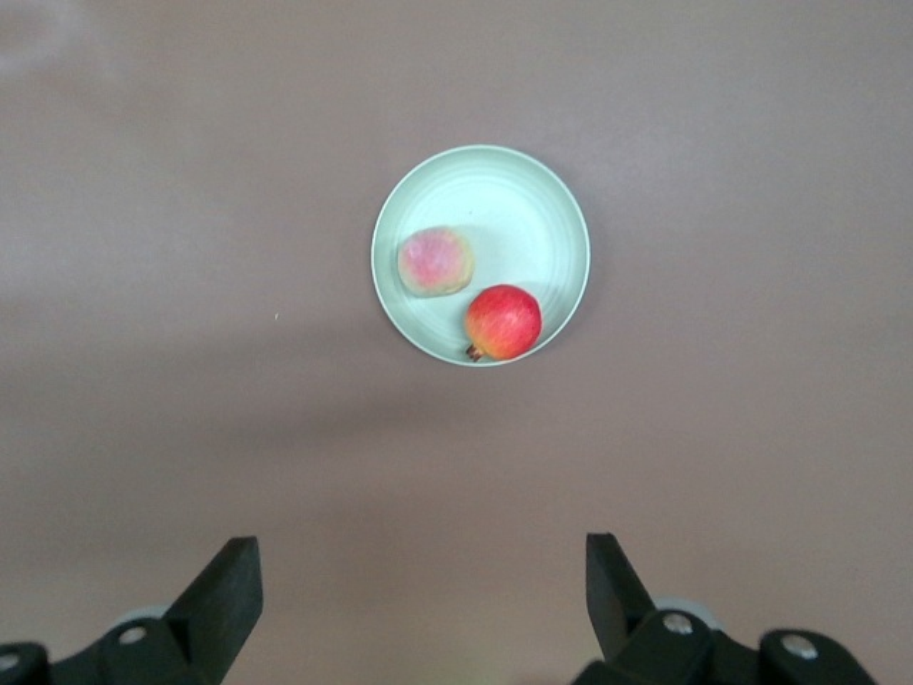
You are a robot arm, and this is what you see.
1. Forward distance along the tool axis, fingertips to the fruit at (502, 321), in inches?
approx. 14.8 inches
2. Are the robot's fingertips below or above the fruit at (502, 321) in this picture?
below
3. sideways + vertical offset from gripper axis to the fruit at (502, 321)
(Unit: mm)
right 56 millimeters / up 38 millimeters
